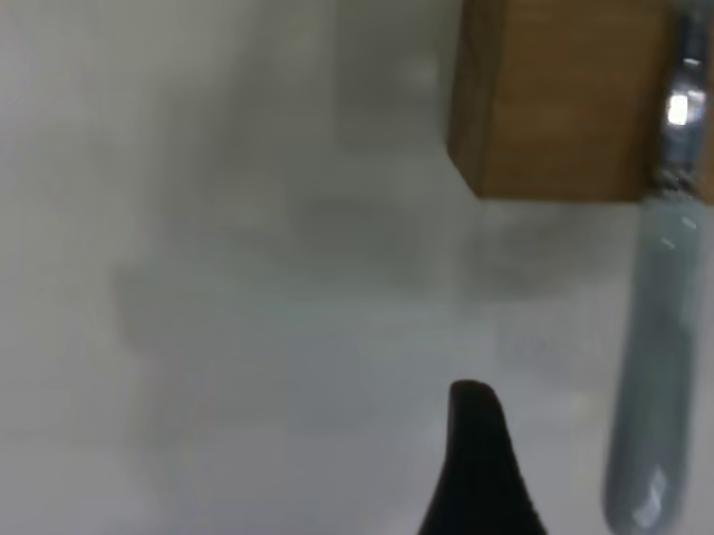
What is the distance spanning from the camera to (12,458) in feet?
0.589

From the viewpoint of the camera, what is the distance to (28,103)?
15.0cm

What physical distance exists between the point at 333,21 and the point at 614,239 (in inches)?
3.36

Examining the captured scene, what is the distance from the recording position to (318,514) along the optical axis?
193 mm

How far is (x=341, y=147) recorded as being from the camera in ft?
0.519

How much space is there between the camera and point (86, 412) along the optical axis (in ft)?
0.580

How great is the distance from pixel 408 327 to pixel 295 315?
29mm

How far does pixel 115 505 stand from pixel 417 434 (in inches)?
3.31

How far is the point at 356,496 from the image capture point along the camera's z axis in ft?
0.628

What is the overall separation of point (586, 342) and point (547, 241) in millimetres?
31

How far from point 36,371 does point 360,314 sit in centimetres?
8.2

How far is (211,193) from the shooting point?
16.0cm

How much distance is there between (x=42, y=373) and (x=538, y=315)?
12.5cm

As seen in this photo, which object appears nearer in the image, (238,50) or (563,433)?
(238,50)

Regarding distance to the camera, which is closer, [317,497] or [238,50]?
[238,50]

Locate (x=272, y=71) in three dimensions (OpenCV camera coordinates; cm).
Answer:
(-2.0, -4.5, 15.1)

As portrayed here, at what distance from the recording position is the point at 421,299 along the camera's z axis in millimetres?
173

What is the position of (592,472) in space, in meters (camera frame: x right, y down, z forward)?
(0.065, 0.056, 0.196)

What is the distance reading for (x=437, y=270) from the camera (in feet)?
0.557

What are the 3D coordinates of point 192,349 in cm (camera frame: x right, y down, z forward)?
(-4.3, 1.9, 17.3)
